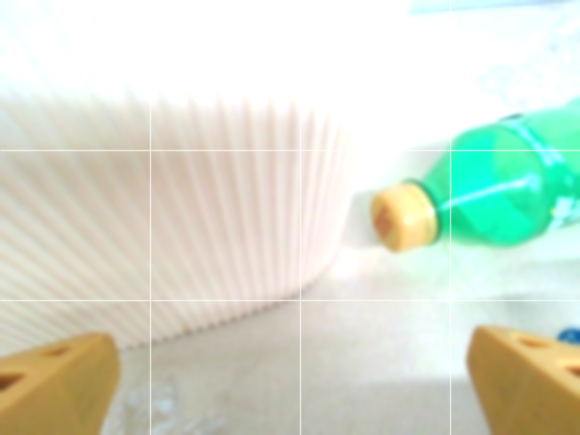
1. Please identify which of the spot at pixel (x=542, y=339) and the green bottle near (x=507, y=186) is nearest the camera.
The spot at pixel (x=542, y=339).
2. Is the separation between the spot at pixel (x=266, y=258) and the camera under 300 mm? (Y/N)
Y.
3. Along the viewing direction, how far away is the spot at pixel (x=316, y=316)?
170 mm.
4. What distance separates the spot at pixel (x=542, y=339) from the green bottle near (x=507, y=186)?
90 mm.
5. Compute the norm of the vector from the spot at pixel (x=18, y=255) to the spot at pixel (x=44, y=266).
8 mm.
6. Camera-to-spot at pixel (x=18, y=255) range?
87 mm.
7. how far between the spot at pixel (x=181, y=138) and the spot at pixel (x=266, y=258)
64 mm.
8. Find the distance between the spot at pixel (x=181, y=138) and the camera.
79 mm.
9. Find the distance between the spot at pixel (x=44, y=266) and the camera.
94 mm.
